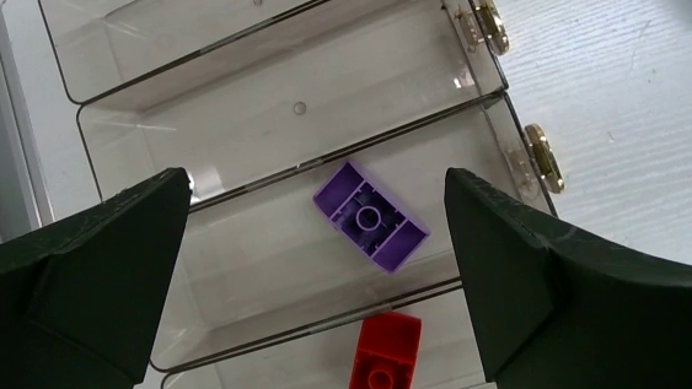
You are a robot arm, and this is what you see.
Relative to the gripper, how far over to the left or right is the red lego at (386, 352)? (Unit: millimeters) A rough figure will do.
35 millimetres right
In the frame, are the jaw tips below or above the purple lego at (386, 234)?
above
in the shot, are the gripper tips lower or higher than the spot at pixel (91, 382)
higher
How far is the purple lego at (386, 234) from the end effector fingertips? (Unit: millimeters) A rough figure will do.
126 millimetres
